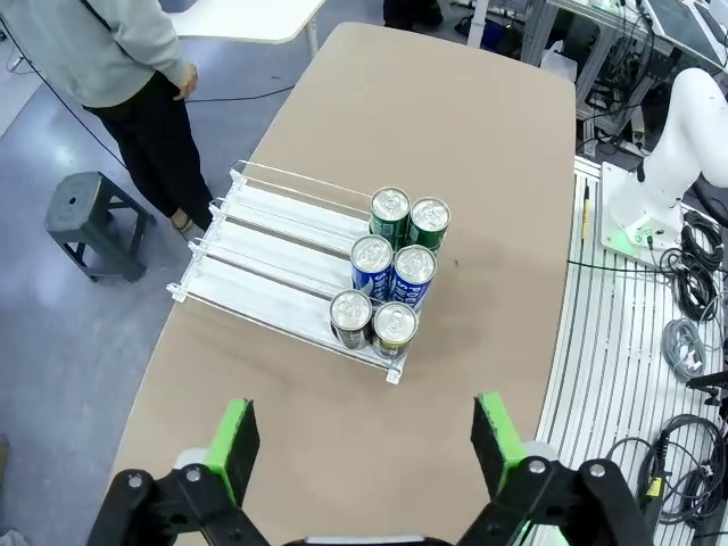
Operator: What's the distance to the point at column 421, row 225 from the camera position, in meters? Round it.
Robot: roughly 0.51m
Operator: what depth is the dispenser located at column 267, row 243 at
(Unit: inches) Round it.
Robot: roughly 26in
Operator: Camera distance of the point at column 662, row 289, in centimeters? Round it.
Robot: roughly 76cm
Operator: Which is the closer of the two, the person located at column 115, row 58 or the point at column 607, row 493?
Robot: the point at column 607, row 493
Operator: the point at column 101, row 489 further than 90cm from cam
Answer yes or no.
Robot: yes
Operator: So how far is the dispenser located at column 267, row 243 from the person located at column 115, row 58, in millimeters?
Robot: roughly 606mm
